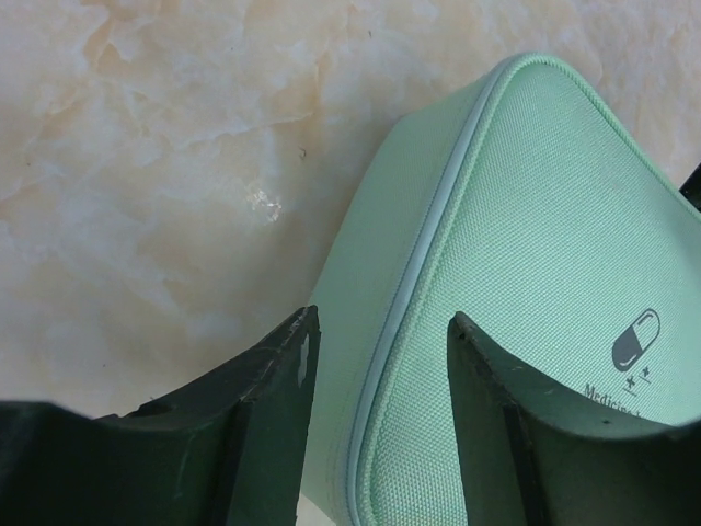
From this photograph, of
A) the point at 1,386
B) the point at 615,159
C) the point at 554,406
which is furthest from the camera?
the point at 615,159

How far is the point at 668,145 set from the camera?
440 millimetres

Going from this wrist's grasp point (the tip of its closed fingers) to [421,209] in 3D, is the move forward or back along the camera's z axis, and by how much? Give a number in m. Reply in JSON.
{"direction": "forward", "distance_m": 0.019}

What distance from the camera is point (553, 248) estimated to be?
190 mm

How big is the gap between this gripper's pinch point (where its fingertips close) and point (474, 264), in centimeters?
4.5

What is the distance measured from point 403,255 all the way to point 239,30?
5.91 inches

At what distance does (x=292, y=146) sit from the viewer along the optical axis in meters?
0.245

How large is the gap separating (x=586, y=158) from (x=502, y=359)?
13.7cm

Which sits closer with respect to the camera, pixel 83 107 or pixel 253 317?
pixel 83 107

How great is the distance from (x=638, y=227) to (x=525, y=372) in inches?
6.65

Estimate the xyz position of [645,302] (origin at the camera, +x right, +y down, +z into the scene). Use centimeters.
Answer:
(14.7, 2.0, 22.5)

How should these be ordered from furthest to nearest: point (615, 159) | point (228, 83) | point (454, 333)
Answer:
point (228, 83) → point (615, 159) → point (454, 333)

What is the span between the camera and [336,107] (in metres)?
0.259

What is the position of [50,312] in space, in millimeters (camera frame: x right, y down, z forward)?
(-118, 20, 192)

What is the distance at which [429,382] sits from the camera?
0.158m

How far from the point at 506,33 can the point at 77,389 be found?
335 mm

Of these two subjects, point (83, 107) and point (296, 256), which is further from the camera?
point (296, 256)

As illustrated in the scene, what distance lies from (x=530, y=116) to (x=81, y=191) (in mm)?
183

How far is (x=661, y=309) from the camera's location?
0.232m

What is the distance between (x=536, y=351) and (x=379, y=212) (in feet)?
0.279

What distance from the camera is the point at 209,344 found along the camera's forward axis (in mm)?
222

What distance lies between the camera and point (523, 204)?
18.1 centimetres

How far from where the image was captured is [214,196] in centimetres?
22.5

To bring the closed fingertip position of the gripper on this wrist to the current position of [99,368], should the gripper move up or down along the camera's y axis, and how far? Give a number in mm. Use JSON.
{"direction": "down", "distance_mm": 24}

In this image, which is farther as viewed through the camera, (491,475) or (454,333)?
(454,333)

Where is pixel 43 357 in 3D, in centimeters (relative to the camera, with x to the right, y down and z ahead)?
(-12.0, 3.7, 19.1)

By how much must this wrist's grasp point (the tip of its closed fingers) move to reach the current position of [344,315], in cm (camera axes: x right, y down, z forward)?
(-1.1, 0.1, 3.3)
